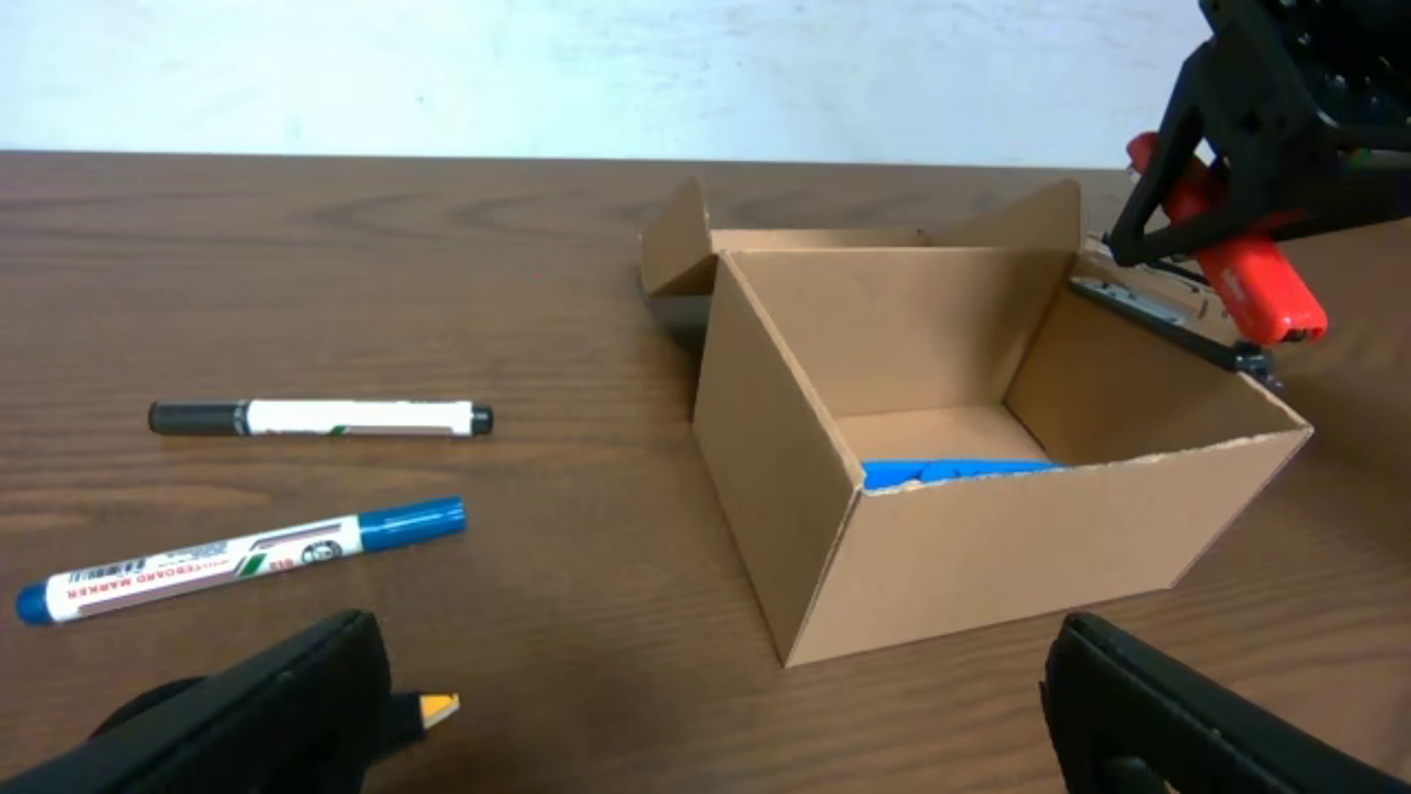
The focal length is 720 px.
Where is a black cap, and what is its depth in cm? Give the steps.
Pixel: (173, 417)
Endpoints: (148, 419), (243, 419)
Apparent size = 243 − 148 = 95 px
Physical size ≈ 3.8 cm
Distance from the camera = focal length × physical size ÷ apparent size = 720 × 3.8 ÷ 95 = 28.8 cm
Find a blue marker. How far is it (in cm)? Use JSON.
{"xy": [91, 592], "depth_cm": 23.6}
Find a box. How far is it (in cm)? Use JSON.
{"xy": [909, 342], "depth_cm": 36.3}
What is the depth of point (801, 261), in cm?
31.2
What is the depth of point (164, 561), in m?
0.246
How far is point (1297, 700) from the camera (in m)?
0.287
